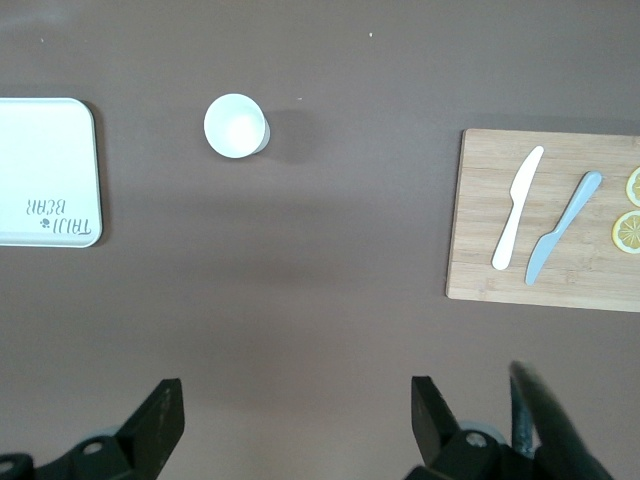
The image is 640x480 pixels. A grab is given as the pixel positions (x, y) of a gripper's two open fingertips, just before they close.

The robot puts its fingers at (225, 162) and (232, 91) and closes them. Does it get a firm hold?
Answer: Yes

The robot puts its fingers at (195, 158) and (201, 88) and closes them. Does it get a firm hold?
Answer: No

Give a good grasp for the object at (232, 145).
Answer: [[228, 161], [254, 97]]

